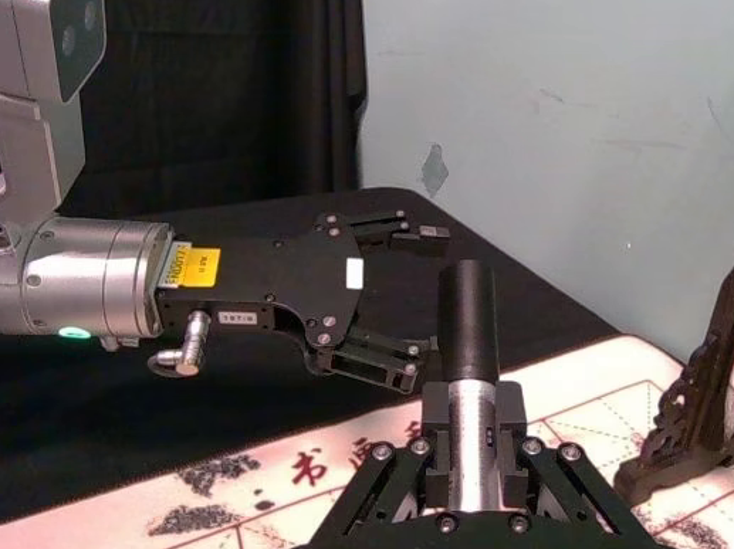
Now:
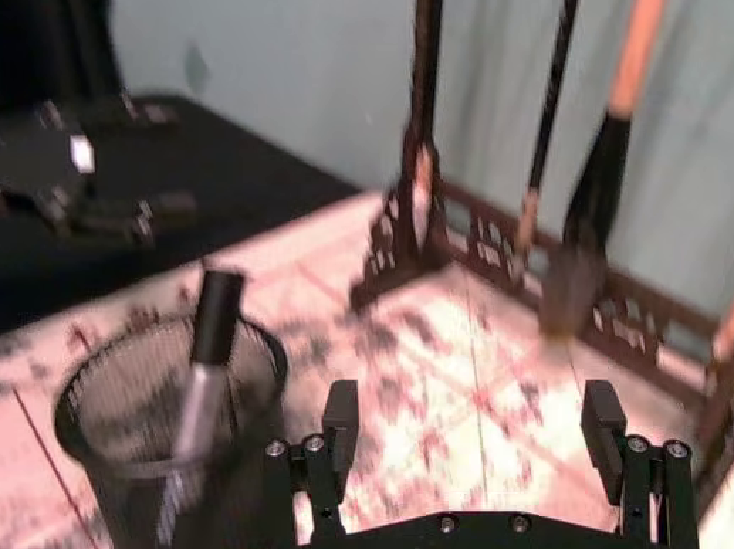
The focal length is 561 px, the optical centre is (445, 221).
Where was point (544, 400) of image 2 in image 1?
out of view
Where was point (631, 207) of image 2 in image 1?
out of view
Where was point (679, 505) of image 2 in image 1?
on the gripper
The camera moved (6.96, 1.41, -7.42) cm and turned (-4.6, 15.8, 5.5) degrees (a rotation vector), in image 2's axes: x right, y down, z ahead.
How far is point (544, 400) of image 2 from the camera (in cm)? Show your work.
In image 1: out of view, so can't triangulate
Depth ≈ 40.5 cm
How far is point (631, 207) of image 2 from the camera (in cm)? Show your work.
In image 1: out of view, so can't triangulate
Depth ≈ 41.5 cm
